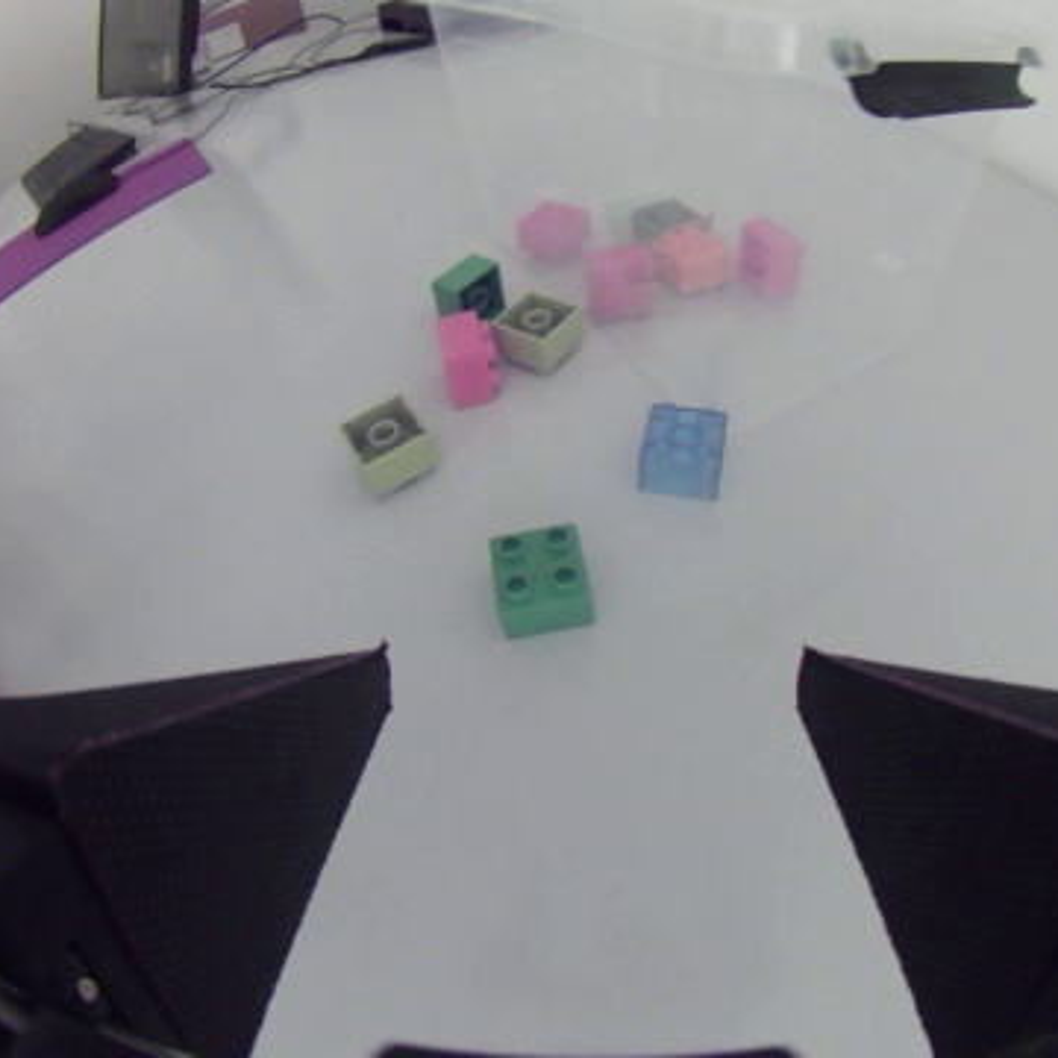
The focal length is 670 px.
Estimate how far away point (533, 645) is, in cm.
22.6
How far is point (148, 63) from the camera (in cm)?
71.9
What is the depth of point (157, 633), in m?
0.23
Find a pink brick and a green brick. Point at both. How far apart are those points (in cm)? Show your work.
Pink brick: at (468, 351), depth ≈ 27.9 cm
Green brick: at (542, 574), depth ≈ 22.1 cm
Offset across the image ≈ 9.6 cm
Depth offset = 27.9 − 22.1 = 5.8 cm
Distance = √(offset across the image² + depth offset²) = √(9.6² + 5.8²) = 11.2 cm
